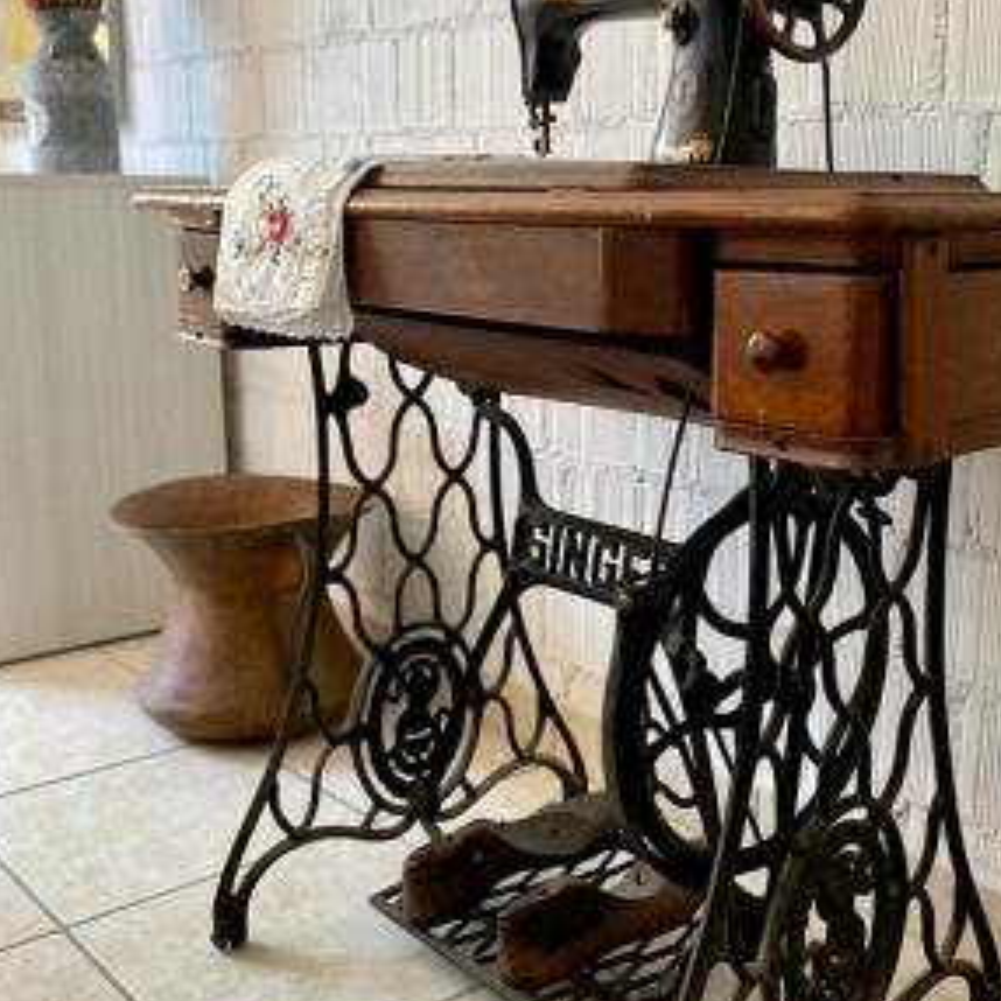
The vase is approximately 0.12 meters in width.
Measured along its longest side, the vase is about 0.23 meters.
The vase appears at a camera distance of 2.81 meters.
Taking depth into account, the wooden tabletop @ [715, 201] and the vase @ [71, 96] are 1.74 meters apart.
